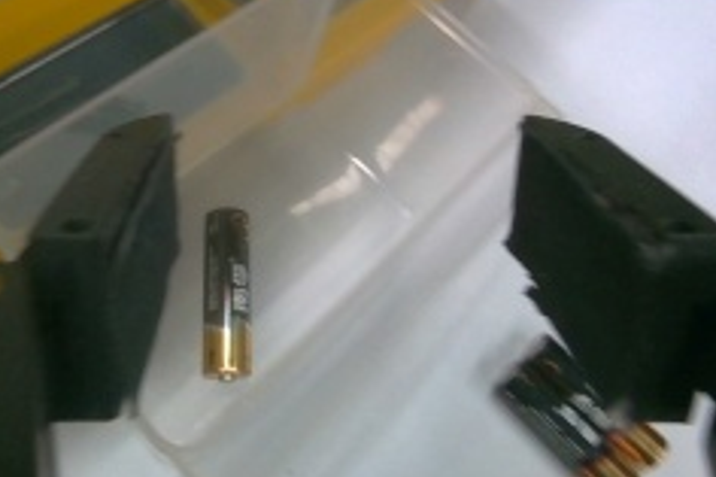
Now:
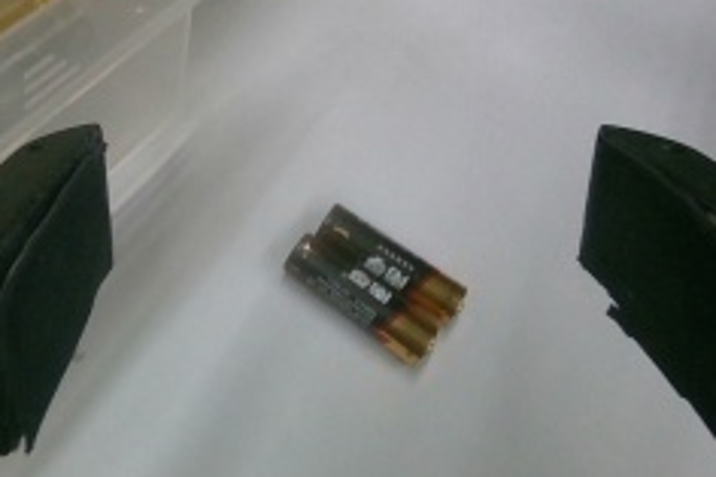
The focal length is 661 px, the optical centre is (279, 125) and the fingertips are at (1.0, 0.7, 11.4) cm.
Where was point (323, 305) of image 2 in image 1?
[529, 432]
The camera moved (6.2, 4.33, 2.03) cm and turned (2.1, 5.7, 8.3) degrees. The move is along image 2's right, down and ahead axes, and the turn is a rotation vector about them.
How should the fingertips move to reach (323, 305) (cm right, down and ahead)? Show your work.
Same point in image 1: (529, 432)
Lens distortion: small
Corrected for the turn = (529, 432) rotated by (-2.1, -5.7, -8.3) degrees = (502, 416)
Disparity in x = 502 − 323 = 179 px
Pixels from centre = 502 − 279 = 223 px
Depth = (focal length × move right − pixels from centre × move ahead) / disparity = (661 × 6.2 − 223 × 2.03) / 179 = (4098.2 − 452.69) / 179 = 3645.51 / 179 = 20.4 cm
Right of the camera = (x − centre x) × depth / focal length = (323 − 279) × 20.4 / 661 = 1.4 cm
Down from the camera = (y − centre y) × depth / focal length = (305 − 125) × 20.4 / 661 = 5.6 cm
Offset = (right, down, depth) − fingertips = (1.4, 5.6, 20.4) − (1.0, 0.7, 11.4) = (0.4, 4.9, 9.0) cm
Between the fingers? no
